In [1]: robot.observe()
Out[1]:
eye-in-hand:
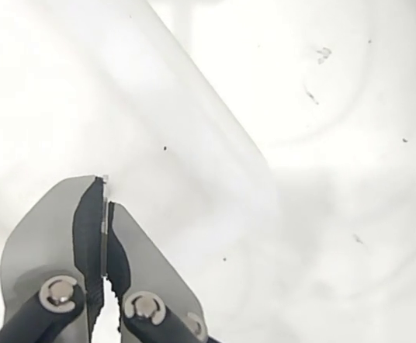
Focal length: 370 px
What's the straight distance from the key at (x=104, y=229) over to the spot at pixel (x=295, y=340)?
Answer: roughly 6.1 inches
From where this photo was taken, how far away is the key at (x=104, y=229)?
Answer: roughly 4.7 inches
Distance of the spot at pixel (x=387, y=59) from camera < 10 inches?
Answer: yes
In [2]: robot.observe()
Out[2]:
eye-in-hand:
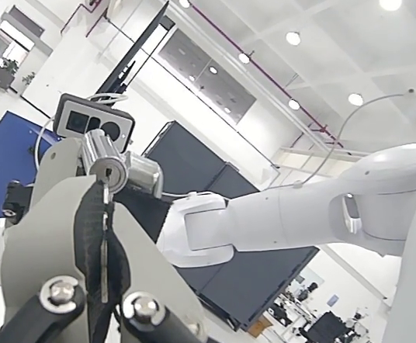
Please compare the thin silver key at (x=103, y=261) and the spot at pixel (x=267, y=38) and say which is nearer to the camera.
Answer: the thin silver key at (x=103, y=261)
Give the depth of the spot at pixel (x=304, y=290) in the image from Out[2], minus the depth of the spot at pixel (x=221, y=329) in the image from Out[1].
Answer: 225.9 inches
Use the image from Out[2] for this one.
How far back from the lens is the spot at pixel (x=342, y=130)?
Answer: roughly 273.5 inches
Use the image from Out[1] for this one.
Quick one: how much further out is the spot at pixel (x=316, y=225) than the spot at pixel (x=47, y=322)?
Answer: roughly 4.6 inches
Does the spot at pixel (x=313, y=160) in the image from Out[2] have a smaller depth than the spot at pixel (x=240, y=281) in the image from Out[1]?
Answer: no
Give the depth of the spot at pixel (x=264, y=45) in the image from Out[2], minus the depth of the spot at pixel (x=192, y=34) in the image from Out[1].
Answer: 265.2 inches
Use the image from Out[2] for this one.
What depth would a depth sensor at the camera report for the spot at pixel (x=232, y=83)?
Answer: roughly 286.7 inches
